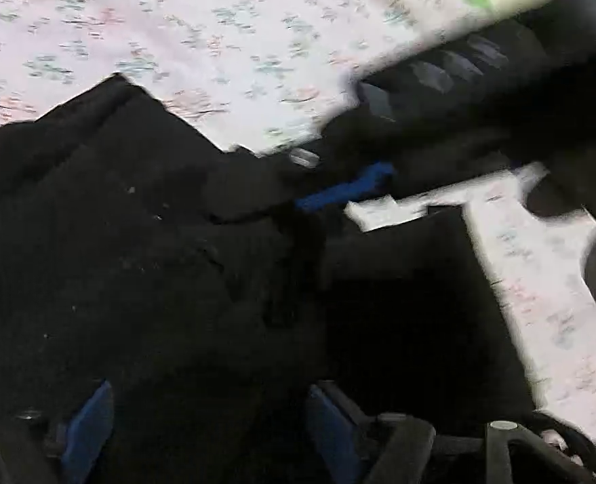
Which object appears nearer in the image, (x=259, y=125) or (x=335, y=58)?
(x=259, y=125)

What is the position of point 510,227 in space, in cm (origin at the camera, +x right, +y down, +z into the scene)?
(20.6, -1.6, 45.6)

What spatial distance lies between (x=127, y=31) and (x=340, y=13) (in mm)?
292

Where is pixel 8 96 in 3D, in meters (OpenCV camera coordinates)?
(-0.224, -0.120, 0.342)

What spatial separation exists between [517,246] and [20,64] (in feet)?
1.535

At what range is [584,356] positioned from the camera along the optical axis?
1.313 ft

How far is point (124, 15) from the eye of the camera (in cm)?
44.6

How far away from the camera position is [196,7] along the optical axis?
19.57 inches

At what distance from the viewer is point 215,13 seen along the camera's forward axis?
0.500m

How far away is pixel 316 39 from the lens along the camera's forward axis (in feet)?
1.772

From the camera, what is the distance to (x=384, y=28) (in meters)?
0.631

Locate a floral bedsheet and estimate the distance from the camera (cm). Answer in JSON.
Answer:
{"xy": [70, 5], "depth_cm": 43.3}

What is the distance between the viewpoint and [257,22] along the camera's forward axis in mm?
517

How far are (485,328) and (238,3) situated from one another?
0.439 m

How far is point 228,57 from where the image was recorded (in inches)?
18.06

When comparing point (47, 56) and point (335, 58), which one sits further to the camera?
point (335, 58)

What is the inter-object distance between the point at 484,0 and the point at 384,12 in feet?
1.224
